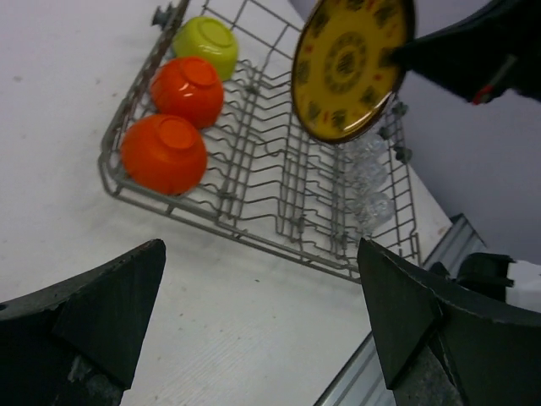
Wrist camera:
Moving the orange bowl at <162, 148> the least distance sideways to touch a side border, which border, left or right, would it touch? Left
To keep the orange bowl at <162, 148> in the shot while discarding one half, right or left, which half goes? Right
